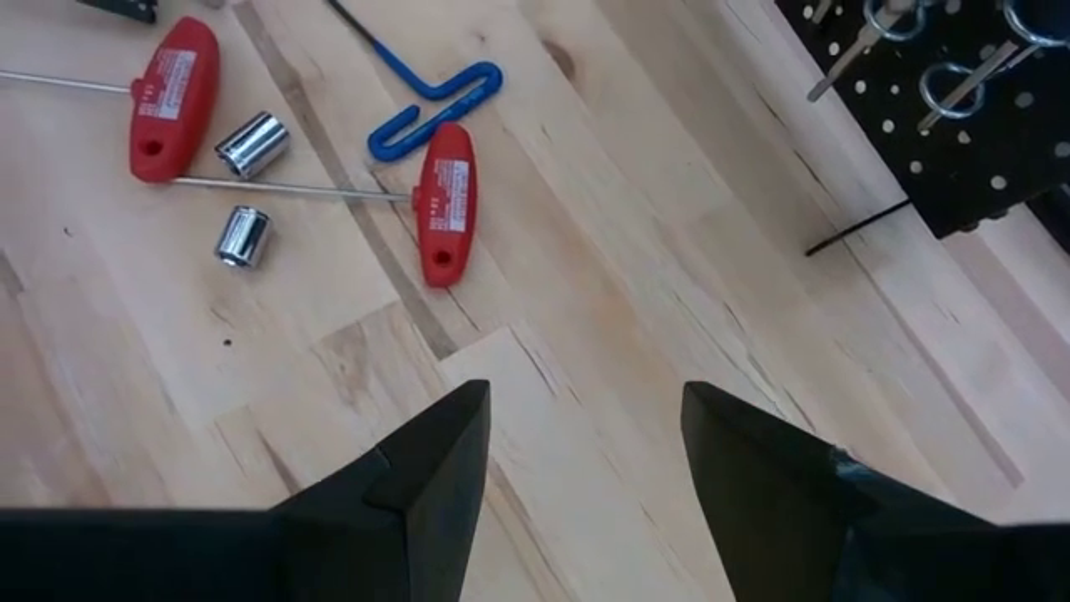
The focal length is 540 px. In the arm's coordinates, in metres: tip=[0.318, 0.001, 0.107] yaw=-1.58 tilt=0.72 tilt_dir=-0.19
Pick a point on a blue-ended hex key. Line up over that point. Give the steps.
Blue-ended hex key: at (485, 72)
Going straight down, the gripper lands at: (520, 447)
Error right in the picture: about -0.021 m
Error up in the picture: about 0.179 m
Picture right, in the arm's axes = (cos(yaw), sin(yaw)) = (cos(-1.58), sin(-1.58)) = (-0.009, -1.000)
Picture up, in the arm's axes = (-sin(yaw), cos(yaw)) = (1.000, -0.009)
Move = error right * picture right + error up * picture up = -0.021 * (-0.009, -1.000) + 0.179 * (1.000, -0.009) = (0.179, 0.019) m
Goal = tip + move = (0.318, 0.001) + (0.179, 0.019) = (0.497, 0.020) m
Length of the move = sqrt(0.179^2 + 0.019^2) = 0.180 m
Lined up to begin with (within 0.02 m)? 0.180 >= 0.02, so no
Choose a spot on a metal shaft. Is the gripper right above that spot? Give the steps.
Metal shaft: at (17, 76)
Going straight down, the gripper lands at: (520, 447)
Error right in the picture: about -0.208 m
Error up in the picture: about 0.140 m
Picture right, in the arm's axes = (cos(yaw), sin(yaw)) = (cos(-1.58), sin(-1.58)) = (-0.009, -1.000)
Picture up, in the arm's axes = (-sin(yaw), cos(yaw)) = (1.000, -0.009)
Move = error right * picture right + error up * picture up = -0.208 * (-0.009, -1.000) + 0.140 * (1.000, -0.009) = (0.142, 0.207) m
Goal = tip + move = (0.318, 0.001) + (0.142, 0.207) = (0.460, 0.208) m
Length of the move = sqrt(0.142^2 + 0.207^2) = 0.251 m
Lined up (within 0.02 m)? 0.251 >= 0.02, so no
